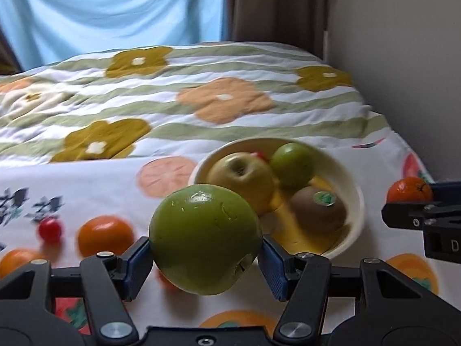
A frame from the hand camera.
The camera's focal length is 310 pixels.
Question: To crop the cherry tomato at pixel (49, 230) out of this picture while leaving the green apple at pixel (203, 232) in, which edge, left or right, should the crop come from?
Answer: left

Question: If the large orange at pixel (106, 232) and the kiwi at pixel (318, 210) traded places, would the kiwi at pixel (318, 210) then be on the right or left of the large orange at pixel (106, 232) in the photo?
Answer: left

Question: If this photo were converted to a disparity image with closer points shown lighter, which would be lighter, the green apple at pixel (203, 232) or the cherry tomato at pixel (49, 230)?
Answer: the green apple

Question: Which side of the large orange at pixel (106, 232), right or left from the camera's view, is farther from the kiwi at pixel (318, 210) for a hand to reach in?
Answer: left

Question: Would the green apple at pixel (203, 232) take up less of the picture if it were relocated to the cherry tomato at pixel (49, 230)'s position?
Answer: yes

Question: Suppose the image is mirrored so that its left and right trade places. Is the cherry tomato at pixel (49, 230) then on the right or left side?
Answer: right

